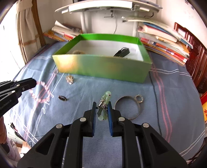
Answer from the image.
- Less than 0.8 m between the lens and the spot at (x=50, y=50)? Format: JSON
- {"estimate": true}
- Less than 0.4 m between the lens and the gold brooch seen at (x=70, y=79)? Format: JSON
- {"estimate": true}
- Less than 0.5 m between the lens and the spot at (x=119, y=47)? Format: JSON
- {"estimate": true}
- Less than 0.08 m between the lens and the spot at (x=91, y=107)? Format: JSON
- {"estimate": false}
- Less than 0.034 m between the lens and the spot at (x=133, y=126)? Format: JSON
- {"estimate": false}
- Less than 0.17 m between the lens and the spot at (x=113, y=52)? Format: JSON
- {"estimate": false}
